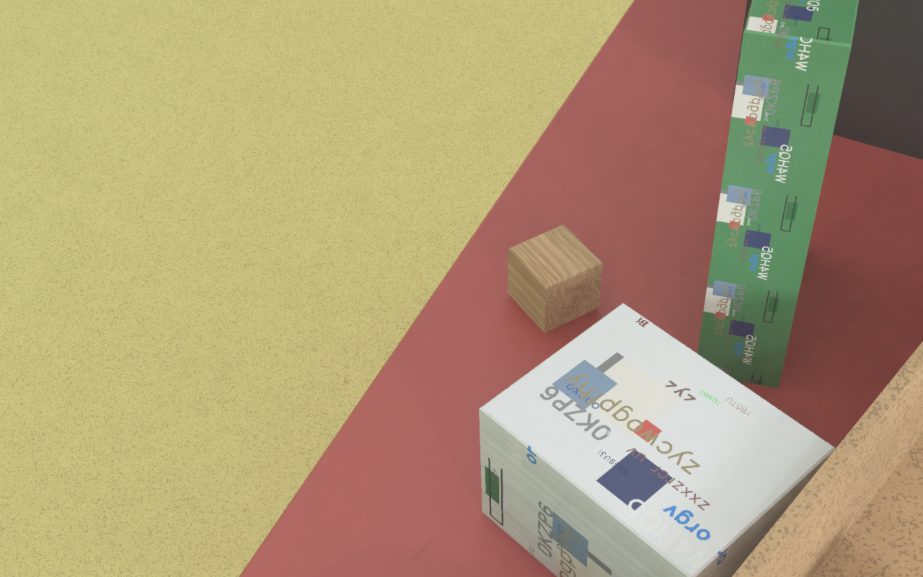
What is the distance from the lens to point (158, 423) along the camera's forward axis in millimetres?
1381

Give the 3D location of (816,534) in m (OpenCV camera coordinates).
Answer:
(0.128, 0.089, 0.470)

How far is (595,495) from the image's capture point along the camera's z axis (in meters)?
0.45

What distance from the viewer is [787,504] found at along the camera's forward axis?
0.46 metres

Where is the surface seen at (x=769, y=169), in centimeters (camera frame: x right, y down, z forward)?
(11.6, -4.5, 49.3)

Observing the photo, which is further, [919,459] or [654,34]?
[654,34]

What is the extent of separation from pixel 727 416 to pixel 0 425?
42.69 inches

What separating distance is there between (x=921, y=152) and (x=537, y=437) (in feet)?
1.05

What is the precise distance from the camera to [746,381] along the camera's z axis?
1.887 feet

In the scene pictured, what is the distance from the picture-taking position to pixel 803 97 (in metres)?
0.47

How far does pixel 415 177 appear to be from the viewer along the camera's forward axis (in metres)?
1.66

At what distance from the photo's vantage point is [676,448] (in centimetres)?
46.8

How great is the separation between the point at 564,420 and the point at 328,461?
0.12 metres

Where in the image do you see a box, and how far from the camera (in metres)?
(639, 458), 0.465 metres

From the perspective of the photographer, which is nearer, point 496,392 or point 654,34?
point 496,392

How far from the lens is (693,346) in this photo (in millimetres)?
593

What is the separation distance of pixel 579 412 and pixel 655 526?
0.183ft
